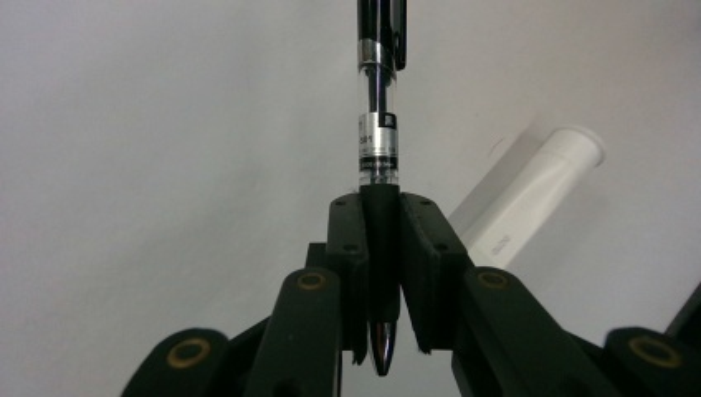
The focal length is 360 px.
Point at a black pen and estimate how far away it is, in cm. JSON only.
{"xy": [377, 143], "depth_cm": 8.8}
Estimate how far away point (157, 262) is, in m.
0.152
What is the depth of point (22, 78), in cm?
15.7
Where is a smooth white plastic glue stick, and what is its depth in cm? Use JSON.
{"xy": [567, 156], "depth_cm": 16.1}
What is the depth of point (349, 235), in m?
0.077
